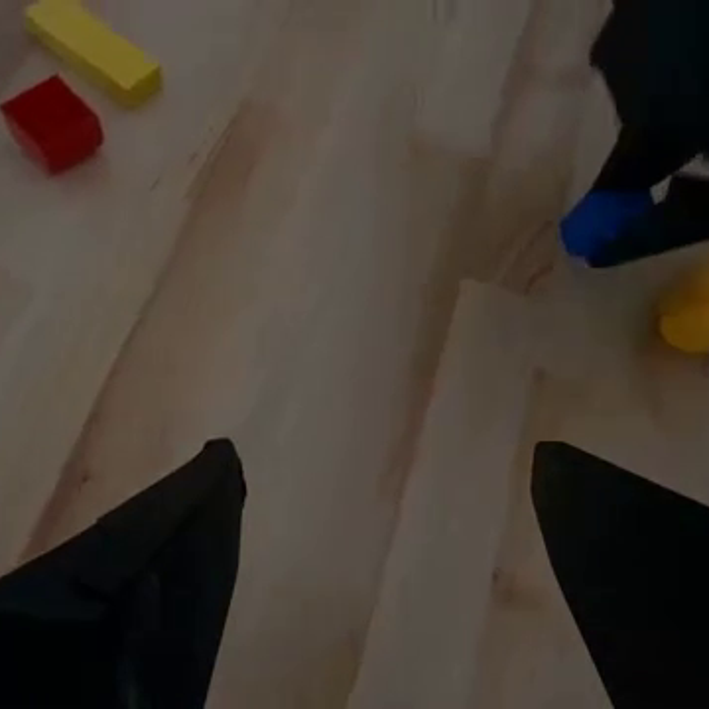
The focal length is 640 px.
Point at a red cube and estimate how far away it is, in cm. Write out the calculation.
Location: (50, 119)
Edge pixels: (21, 145), (88, 104)
Size in pixels = sqrt((88 - 21)**2 + (145 - 104)**2) = 79 px
True size ~ 3.6 cm
Distance from the camera = focal length * true size / size in pixels = 640 * 3.6 / 79 = 29.2 cm
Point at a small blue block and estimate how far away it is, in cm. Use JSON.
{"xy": [597, 217], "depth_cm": 30.5}
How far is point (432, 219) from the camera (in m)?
0.335
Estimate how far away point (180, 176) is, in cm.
32.0
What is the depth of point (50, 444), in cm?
26.4
